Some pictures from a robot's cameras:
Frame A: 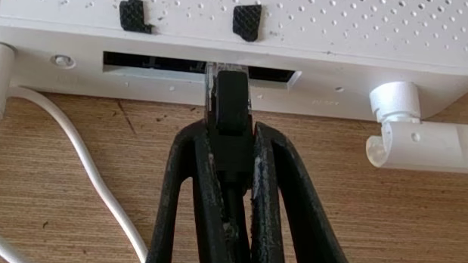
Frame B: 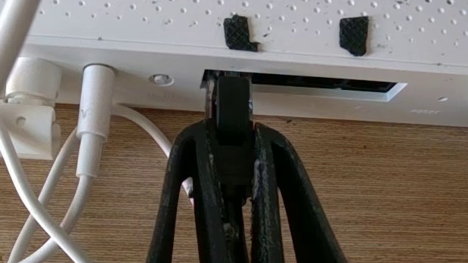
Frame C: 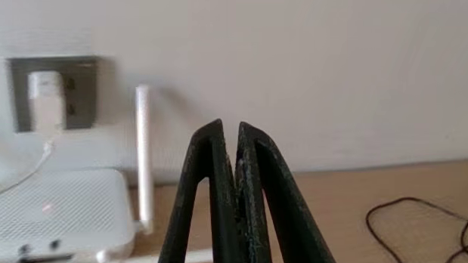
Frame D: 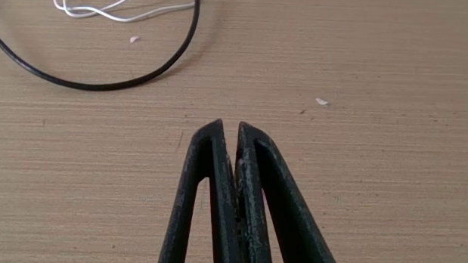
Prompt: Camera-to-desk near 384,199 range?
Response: ~14.0 inches.

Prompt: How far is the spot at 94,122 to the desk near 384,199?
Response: ~8.9 inches.

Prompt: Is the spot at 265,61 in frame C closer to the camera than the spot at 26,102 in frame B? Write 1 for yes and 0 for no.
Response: 0

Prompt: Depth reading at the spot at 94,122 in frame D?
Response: ~15.0 inches.

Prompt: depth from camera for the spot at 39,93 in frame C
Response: ~17.9 inches.

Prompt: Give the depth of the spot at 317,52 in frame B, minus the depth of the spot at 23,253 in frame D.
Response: -6.3 inches.

